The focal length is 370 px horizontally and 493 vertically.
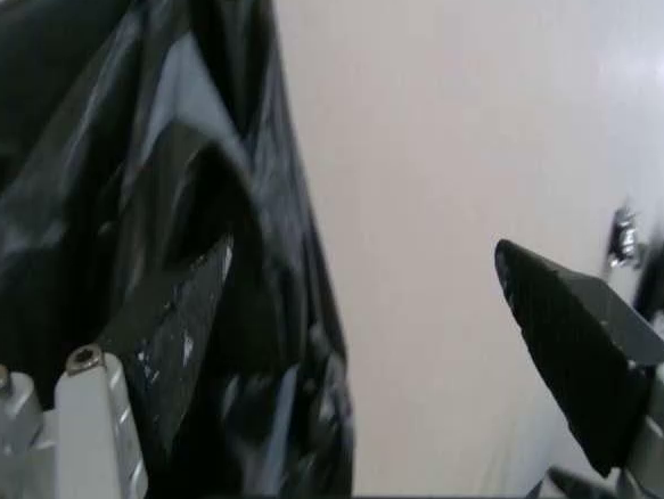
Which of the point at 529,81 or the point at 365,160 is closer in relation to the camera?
the point at 365,160

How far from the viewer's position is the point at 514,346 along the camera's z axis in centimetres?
80.8

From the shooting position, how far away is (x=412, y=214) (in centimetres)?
46.2

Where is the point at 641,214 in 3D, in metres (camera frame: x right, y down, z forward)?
(0.858, -0.072, 1.017)

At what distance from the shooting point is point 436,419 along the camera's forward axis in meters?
0.623

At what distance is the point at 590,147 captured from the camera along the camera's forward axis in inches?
32.17

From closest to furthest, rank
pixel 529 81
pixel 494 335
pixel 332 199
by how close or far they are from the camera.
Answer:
1. pixel 332 199
2. pixel 529 81
3. pixel 494 335

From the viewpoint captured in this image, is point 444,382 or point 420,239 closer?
point 420,239

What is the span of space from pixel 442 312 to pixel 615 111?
0.626 m

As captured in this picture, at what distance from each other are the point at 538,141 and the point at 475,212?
0.214 meters

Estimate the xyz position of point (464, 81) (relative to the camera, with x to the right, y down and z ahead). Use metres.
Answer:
(0.170, -0.162, 0.476)

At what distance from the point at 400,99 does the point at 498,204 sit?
30.3 centimetres

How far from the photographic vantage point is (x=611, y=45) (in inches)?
29.52

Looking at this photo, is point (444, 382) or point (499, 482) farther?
point (499, 482)

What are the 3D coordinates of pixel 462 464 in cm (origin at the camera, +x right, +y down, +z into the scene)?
(26.6, 32.6, 74.5)

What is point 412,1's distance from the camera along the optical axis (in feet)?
1.258

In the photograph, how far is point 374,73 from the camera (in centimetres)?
36.9

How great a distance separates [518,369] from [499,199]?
40.3 centimetres

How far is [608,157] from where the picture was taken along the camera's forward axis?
870 millimetres

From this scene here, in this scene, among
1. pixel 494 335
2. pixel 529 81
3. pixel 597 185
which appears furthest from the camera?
pixel 597 185

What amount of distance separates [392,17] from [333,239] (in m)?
0.176

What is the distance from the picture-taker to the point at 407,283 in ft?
1.581

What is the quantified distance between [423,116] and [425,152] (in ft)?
0.108
